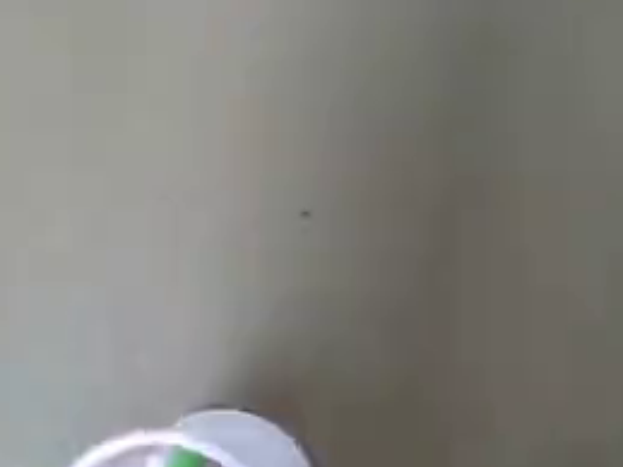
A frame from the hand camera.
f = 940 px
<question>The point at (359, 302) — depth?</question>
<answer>roughly 16.7 in</answer>
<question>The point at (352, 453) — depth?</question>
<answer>roughly 16.5 in</answer>
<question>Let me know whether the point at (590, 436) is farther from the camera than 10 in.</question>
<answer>yes</answer>
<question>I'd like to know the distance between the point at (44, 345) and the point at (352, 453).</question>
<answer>roughly 6.1 in</answer>
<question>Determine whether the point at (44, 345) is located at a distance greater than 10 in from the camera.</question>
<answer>yes</answer>
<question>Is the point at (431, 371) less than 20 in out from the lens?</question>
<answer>yes</answer>
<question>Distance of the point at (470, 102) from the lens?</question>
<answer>roughly 16.6 in</answer>
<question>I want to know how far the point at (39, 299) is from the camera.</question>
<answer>roughly 17.5 in</answer>
